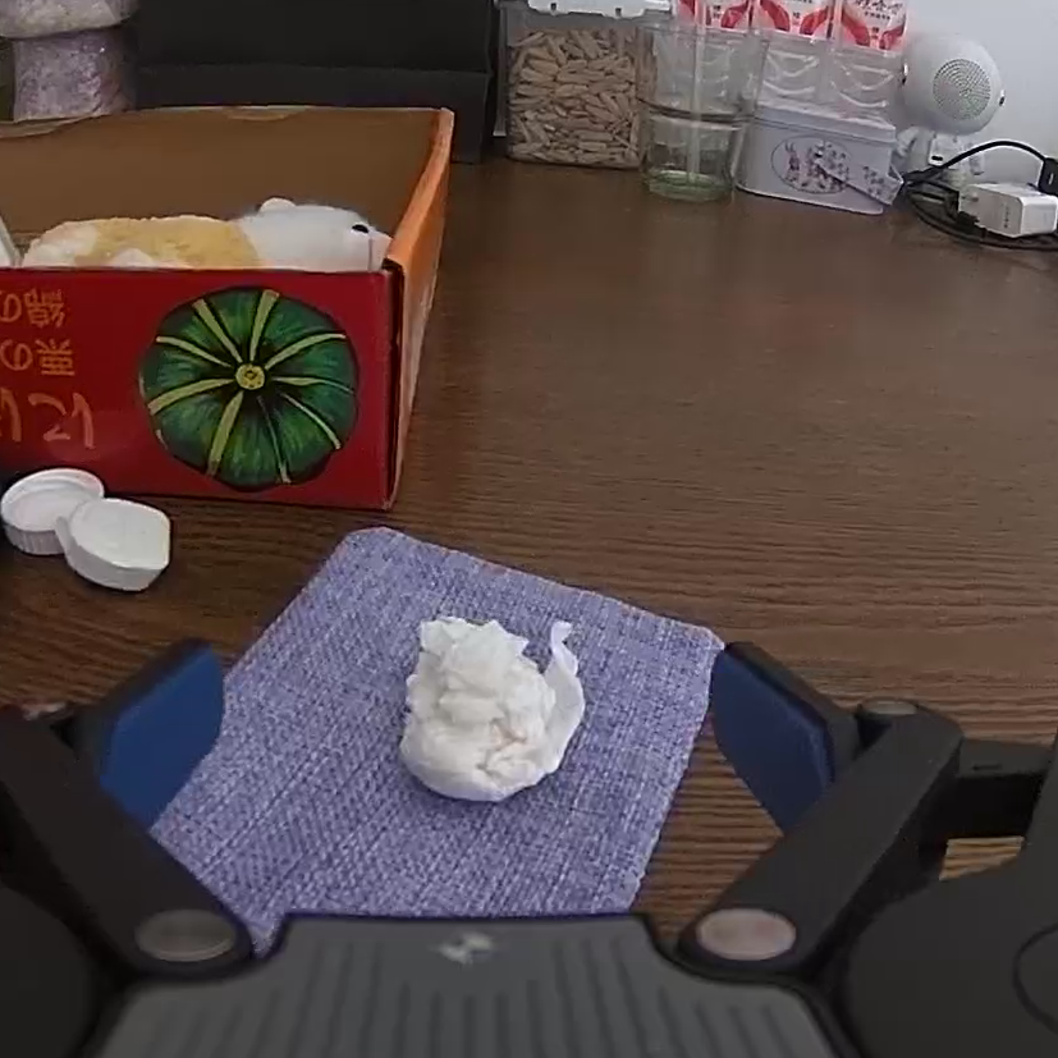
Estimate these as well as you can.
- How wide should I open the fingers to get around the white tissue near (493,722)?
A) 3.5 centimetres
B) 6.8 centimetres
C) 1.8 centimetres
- A
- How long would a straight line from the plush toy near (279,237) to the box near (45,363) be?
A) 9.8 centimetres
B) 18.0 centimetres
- A
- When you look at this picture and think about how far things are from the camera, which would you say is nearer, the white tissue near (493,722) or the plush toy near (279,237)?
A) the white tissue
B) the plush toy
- A
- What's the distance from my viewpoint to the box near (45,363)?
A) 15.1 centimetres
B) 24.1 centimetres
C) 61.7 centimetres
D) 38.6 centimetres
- B
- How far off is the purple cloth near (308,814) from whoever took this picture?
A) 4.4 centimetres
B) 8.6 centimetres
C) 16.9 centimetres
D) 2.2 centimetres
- C
